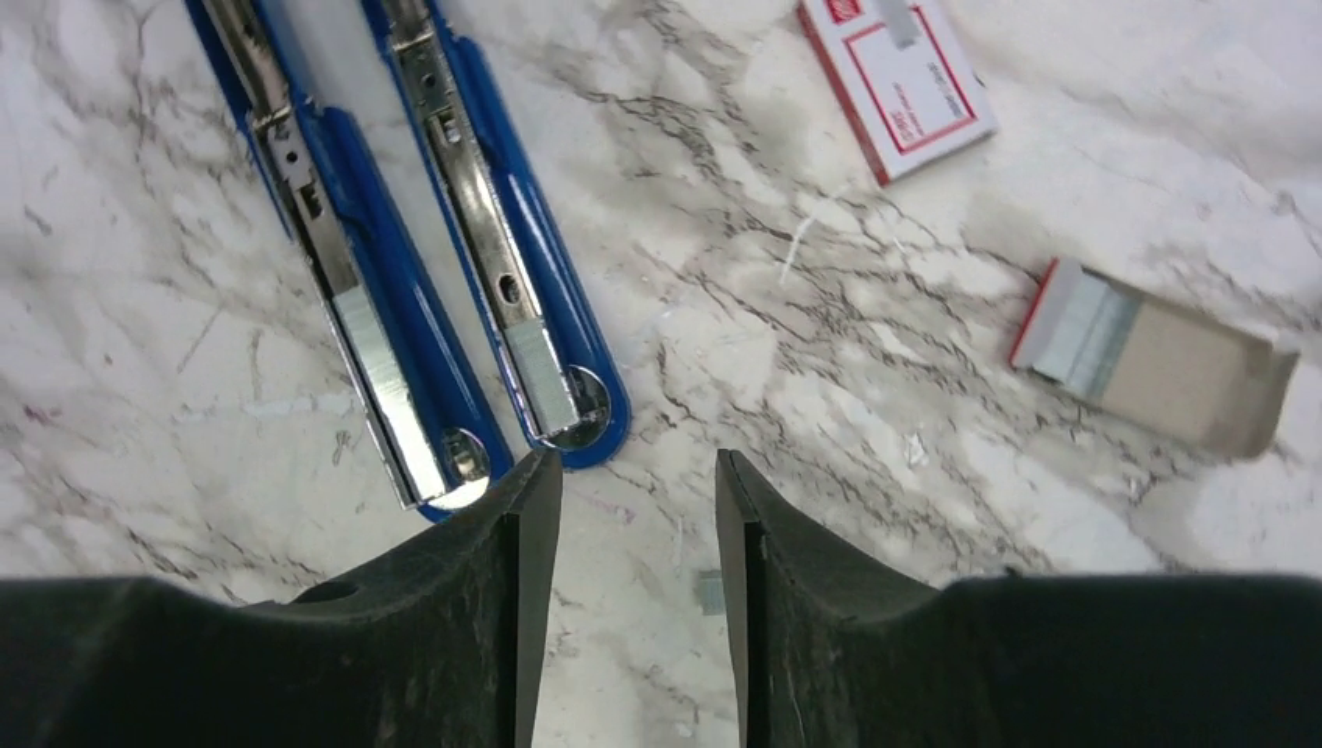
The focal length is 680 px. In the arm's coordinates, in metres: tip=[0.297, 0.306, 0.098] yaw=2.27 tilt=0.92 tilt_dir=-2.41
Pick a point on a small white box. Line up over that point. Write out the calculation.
Small white box: at (911, 92)
Where the gripper would land: (664, 445)
Gap right in the image ≈ 0.082 m
Gap up in the image ≈ 0.114 m
Image right, in the arm's axes = (cos(yaw), sin(yaw)) = (cos(2.27), sin(2.27)) = (-0.644, 0.765)
Image up, in the arm's axes = (-sin(yaw), cos(yaw)) = (-0.765, -0.644)
Move = gap right × image right + gap up × image up = 0.082 × (-0.644, 0.765) + 0.114 × (-0.765, -0.644) = (-0.140, -0.011) m
Goal = tip + move = (0.297, 0.306) + (-0.140, -0.011) = (0.157, 0.295) m
Distance to move = √((-0.140)² + (-0.011)²) = 0.140 m
Already lined up (within 0.02 m)? 0.140 ≥ 0.02, so no
